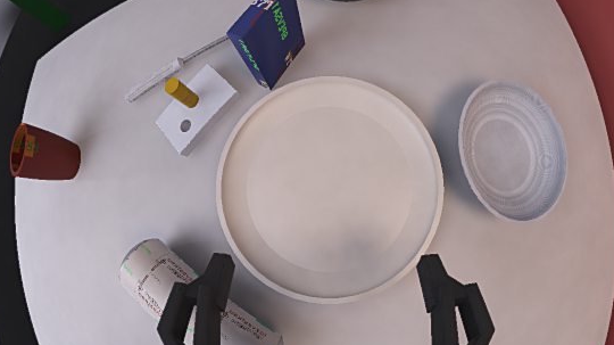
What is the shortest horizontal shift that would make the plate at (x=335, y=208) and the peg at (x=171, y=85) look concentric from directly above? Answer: 13.8 centimeters
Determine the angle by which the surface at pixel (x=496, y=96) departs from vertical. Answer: 39°
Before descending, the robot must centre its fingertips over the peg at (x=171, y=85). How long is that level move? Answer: 16.6 centimeters
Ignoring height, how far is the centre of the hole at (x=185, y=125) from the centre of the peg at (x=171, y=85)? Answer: 2.2 centimeters
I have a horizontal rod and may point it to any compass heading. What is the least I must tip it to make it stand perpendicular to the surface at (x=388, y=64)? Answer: 90°
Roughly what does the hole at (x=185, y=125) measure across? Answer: 1.1 centimeters
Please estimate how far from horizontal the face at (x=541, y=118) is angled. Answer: 56°
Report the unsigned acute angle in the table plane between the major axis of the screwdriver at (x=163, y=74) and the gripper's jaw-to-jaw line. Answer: 24°
